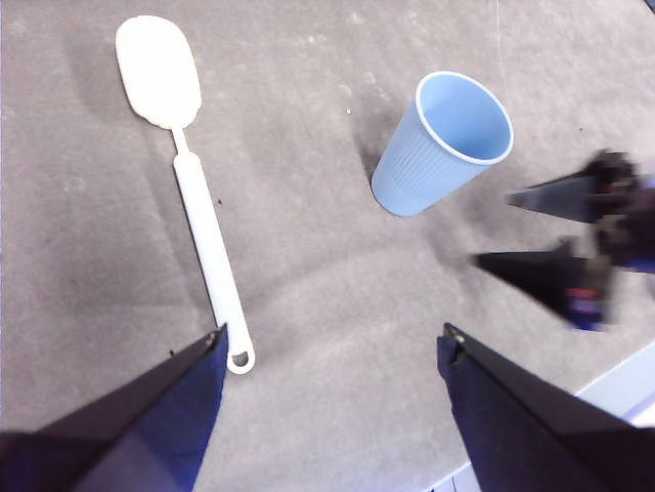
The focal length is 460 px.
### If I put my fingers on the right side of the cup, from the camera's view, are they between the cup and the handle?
No

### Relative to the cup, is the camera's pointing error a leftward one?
Yes

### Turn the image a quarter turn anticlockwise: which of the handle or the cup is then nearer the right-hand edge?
The handle

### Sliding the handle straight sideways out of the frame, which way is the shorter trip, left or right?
Left

